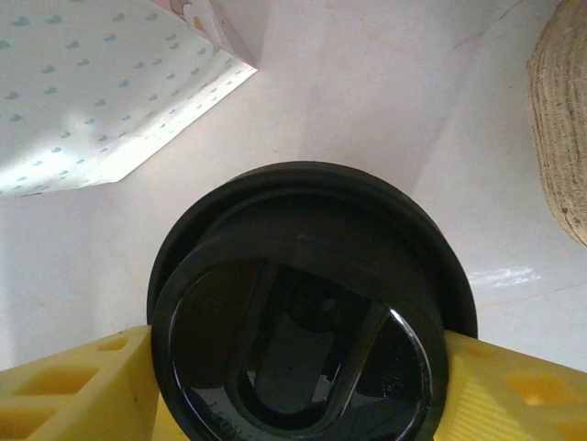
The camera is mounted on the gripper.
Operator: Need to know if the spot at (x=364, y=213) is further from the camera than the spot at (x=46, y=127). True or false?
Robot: false
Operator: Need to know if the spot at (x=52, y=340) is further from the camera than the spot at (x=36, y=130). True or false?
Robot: true
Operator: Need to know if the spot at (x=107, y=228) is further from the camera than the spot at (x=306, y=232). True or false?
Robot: true
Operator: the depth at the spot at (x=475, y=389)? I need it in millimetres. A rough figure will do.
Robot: 69 millimeters
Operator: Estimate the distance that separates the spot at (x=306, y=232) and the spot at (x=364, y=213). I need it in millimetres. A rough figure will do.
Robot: 21 millimeters
